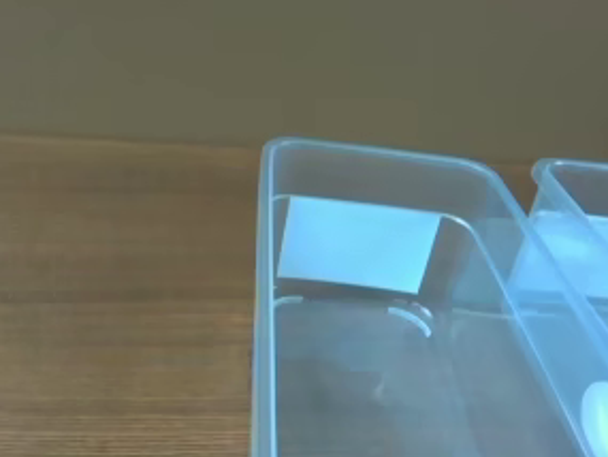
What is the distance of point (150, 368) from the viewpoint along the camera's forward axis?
35.5cm

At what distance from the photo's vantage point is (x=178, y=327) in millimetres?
388

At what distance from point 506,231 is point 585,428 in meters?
0.11

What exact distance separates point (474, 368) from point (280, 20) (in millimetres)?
326

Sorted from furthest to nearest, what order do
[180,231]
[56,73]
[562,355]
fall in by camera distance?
1. [56,73]
2. [180,231]
3. [562,355]

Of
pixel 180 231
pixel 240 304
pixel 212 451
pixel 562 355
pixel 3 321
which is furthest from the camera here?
pixel 180 231

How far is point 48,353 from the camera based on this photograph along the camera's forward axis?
35.0cm

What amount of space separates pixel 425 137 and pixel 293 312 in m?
0.30

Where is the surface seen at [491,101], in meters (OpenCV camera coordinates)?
(0.165, -0.112, 0.656)

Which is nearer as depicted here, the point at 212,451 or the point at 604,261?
the point at 212,451

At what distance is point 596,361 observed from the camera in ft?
1.03

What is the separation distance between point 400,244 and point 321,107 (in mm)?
233

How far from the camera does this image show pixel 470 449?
34.7 centimetres

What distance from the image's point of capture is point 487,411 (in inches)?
14.67

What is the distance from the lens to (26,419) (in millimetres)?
308

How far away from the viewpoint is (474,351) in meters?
0.41

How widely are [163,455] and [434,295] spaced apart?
0.21 meters

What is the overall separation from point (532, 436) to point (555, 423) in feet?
0.04

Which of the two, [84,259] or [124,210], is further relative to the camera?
[124,210]

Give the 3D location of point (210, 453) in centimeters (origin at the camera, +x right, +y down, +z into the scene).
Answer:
(-4.4, 10.4, 31.2)

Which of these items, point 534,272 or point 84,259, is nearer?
point 534,272

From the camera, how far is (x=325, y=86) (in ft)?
2.02

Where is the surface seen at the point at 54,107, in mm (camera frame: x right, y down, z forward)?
(-213, -103, 576)
